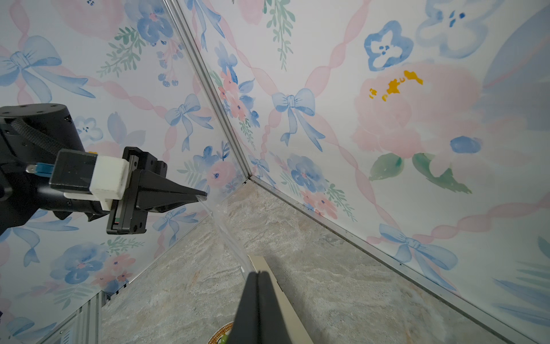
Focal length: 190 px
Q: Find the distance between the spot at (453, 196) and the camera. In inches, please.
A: Roughly 12.8 inches.
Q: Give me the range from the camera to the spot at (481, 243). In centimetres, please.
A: Close to 33.1 centimetres.
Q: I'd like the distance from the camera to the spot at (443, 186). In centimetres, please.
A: That's 32.7 centimetres.
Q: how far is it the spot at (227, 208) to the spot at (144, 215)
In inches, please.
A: ~23.9 inches
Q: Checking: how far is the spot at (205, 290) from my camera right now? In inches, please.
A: Its depth is about 23.6 inches.
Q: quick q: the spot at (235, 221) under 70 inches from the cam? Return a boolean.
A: true
